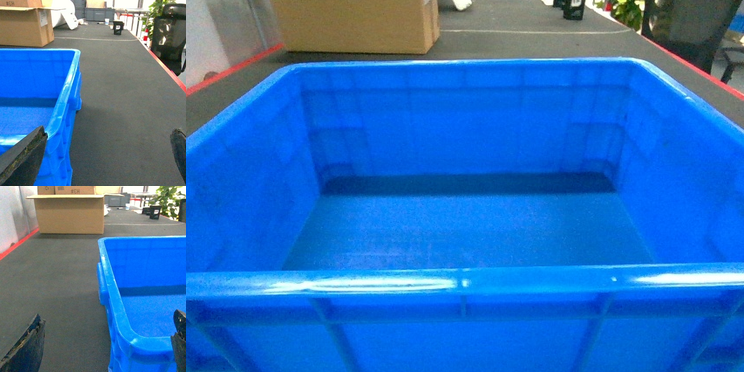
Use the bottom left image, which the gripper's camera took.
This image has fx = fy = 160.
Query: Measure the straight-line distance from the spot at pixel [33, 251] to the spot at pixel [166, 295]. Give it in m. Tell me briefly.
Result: approx 0.687 metres
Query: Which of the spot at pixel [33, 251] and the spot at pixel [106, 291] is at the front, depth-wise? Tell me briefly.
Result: The spot at pixel [106, 291], by the look of it.
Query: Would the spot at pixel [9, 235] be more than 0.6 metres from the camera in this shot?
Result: yes
